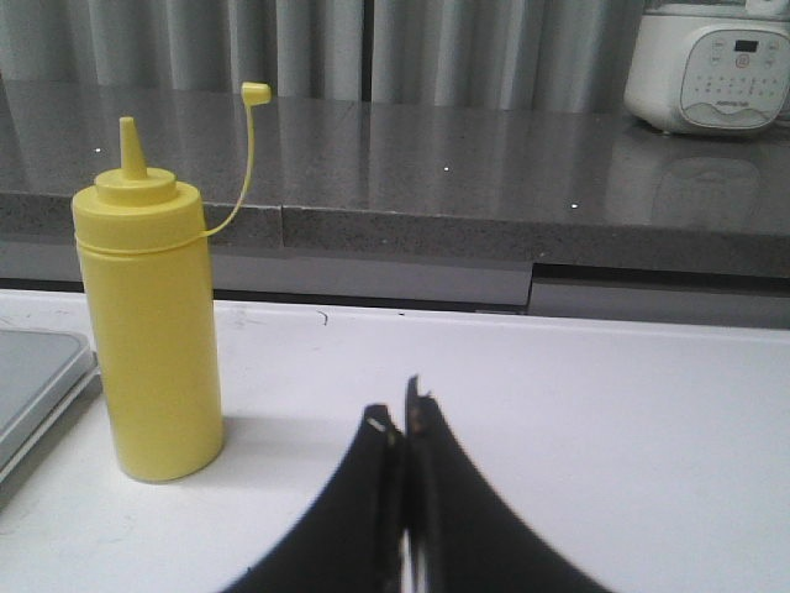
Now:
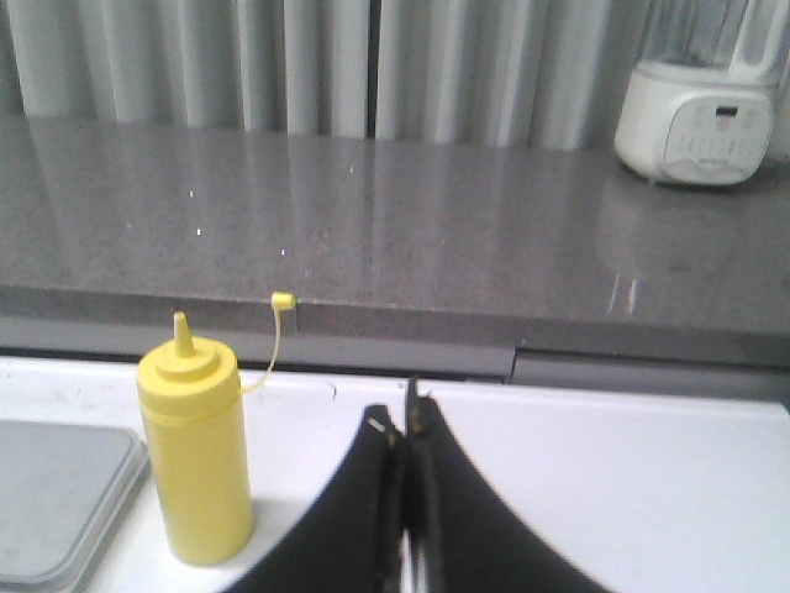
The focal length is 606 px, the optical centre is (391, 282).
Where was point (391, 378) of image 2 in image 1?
[392, 308]
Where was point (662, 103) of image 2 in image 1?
[676, 42]
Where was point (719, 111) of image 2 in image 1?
[737, 46]
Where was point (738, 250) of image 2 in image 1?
[771, 178]
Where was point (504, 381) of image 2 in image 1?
[519, 311]
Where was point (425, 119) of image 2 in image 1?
[423, 81]
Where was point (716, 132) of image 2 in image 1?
[735, 70]
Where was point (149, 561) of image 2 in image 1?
[94, 471]
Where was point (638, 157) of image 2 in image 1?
[651, 105]
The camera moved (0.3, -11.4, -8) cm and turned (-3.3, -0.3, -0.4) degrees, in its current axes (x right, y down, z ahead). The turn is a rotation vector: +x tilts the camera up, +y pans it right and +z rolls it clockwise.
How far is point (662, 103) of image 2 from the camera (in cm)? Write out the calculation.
Match in image 1: (676, 42)
Lens distortion: small
With the camera's turn undone = (676, 42) rotated by (3.3, 0.3, 0.4) degrees = (689, 2)
Shift in y = 2 - 103 = -101 px
Pixels from centre = 2 - 282 = -280 px
Depth = (focal length × move down - pixels from centre × move ahead) / shift = (606 × (-11.4) - (-280) × (-8)) / (-101) = (-6908.4 - 2240) / (-101) = -9148.4 / (-101) = 90.6 cm
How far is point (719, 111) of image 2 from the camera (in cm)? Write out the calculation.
Match in image 1: (737, 46)
Lens distortion: small
With the camera's turn undone = (737, 46) rotated by (3.3, 0.3, 0.4) degrees = (752, 7)
Shift in y = 7 - 111 = -104 px
Pixels from centre = 7 - 282 = -275 px
Depth = (focal length × move down - pixels from centre × move ahead) / shift = (606 × (-11.4) - (-275) × (-8)) / (-104) = (-6908.4 - 2200) / (-104) = -9108.4 / (-104) = 87.6 cm
